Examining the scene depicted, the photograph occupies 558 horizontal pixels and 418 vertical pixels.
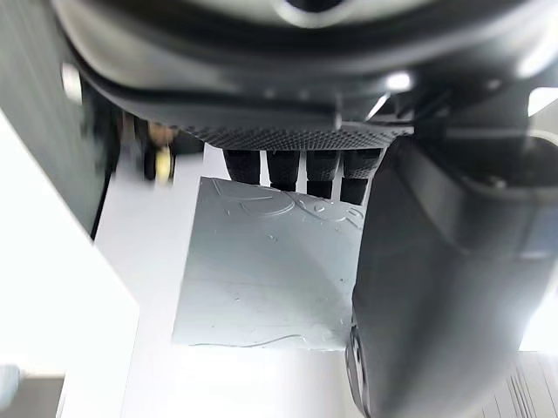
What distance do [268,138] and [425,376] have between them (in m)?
0.07

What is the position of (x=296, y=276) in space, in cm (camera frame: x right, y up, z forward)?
(0.3, -1.9, 9.1)

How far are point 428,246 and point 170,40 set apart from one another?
6.0cm

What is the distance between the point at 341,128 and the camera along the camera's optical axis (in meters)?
0.06

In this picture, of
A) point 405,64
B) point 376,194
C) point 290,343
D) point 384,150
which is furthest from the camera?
point 384,150

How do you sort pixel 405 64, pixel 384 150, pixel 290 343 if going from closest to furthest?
1. pixel 405 64
2. pixel 290 343
3. pixel 384 150

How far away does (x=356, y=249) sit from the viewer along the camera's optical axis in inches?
3.97

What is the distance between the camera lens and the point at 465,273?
4.6cm

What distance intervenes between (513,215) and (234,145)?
7.5cm

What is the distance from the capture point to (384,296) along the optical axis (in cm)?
6.4

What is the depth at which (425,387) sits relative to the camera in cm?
6.1

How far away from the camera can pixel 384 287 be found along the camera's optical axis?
6.4cm

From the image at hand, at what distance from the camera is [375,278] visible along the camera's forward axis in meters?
0.07

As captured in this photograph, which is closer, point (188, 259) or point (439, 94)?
point (439, 94)

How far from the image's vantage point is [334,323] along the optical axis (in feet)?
0.29

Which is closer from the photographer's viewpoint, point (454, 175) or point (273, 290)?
point (454, 175)

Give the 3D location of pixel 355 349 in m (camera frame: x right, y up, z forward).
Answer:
(0.021, -0.040, 0.083)

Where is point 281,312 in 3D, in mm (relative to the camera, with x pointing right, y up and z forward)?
(-3, -30, 86)

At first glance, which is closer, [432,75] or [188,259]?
[432,75]

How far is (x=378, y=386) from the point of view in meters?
0.07

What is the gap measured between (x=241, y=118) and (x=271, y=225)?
48 mm

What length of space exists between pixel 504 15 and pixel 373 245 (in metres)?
0.05

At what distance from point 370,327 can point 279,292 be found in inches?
1.23
